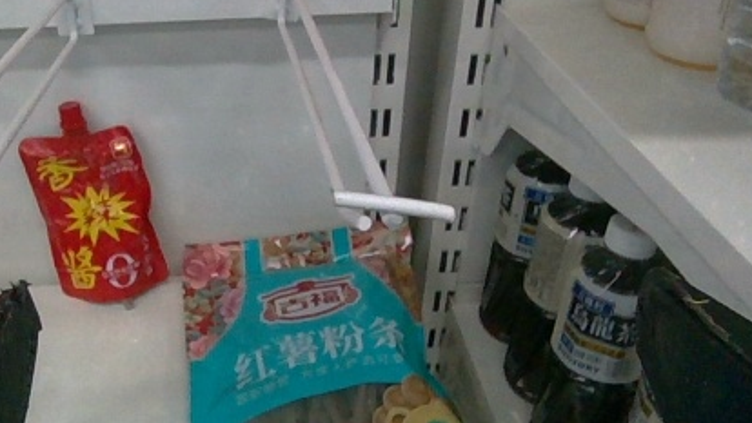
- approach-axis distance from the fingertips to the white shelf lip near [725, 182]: 20.8 cm.
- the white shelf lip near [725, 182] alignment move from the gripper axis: 20.5 cm to the right; 11.1 cm down.
